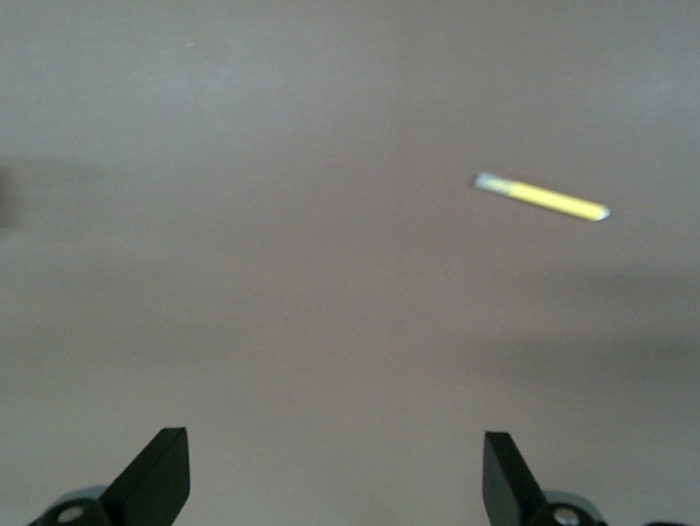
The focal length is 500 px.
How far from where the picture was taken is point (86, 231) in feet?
1.905

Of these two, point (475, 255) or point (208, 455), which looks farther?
point (208, 455)

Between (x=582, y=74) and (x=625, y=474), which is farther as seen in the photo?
(x=625, y=474)

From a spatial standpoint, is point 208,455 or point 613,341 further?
point 208,455

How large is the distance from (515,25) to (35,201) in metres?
0.552

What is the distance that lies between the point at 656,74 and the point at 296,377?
491mm

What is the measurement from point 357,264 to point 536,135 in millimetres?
227

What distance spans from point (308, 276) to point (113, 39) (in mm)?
322

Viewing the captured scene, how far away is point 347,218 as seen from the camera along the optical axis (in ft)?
1.761

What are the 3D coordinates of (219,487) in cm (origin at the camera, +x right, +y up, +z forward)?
(-16.2, -27.9, 62.9)

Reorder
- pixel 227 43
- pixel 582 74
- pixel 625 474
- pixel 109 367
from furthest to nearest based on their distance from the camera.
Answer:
pixel 109 367, pixel 625 474, pixel 227 43, pixel 582 74

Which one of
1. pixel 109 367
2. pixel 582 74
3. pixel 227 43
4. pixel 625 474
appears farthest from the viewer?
pixel 109 367

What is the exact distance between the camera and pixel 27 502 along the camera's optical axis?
0.673m

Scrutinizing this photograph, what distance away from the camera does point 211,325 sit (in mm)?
584

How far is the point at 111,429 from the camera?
2.073ft

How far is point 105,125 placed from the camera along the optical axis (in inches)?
21.70

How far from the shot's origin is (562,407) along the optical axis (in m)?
0.547

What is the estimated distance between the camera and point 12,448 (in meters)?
0.658

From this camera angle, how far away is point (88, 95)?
0.547 meters

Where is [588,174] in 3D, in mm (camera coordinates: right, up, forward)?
(241, 90, 493)

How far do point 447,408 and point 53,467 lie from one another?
1.662 ft

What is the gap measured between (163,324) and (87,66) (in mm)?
291

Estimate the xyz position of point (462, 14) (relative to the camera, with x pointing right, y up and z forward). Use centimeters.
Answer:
(11.0, 24.1, 47.9)
